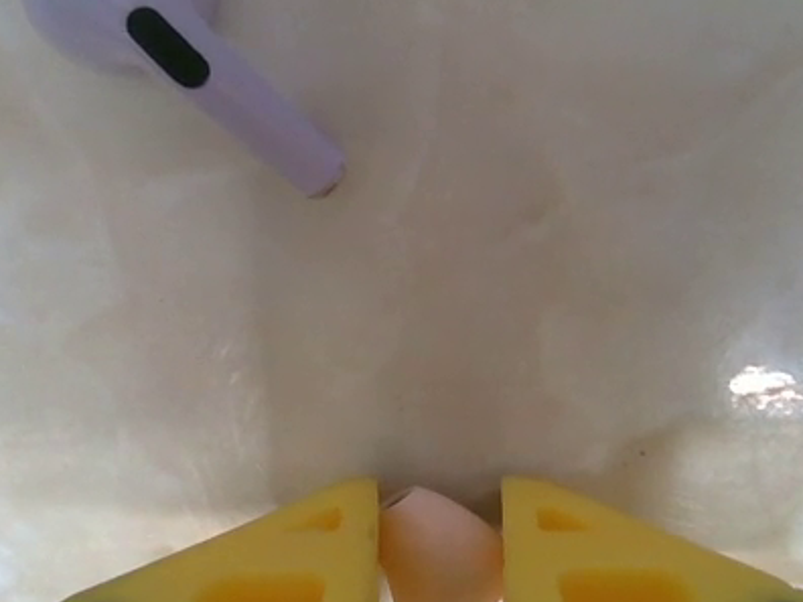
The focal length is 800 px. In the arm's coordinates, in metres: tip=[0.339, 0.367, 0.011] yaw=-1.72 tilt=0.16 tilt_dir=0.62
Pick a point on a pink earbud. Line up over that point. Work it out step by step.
Pink earbud: at (439, 586)
Where the gripper would land: (443, 520)
Error right in the picture ≈ 0.000 m
Error up in the picture ≈ -0.001 m
Picture right, in the arm's axes = (cos(yaw), sin(yaw)) = (cos(-1.72), sin(-1.72)) = (-0.149, -0.989)
Picture up, in the arm's axes = (-sin(yaw), cos(yaw)) = (0.989, -0.149)
Move = error right * picture right + error up * picture up = 0.000 * (-0.149, -0.989) + (-0.001) * (0.989, -0.149) = (-0.001, 0.000) m
Target = tip + move = (0.339, 0.367) + (-0.001, 0.000) = (0.338, 0.367) m
Length of the move = sqrt((-0.001)^2 + 0.000^2) = 0.001 m
Lined up before the move (within 0.02 m)? 0.001 < 0.02, so yes
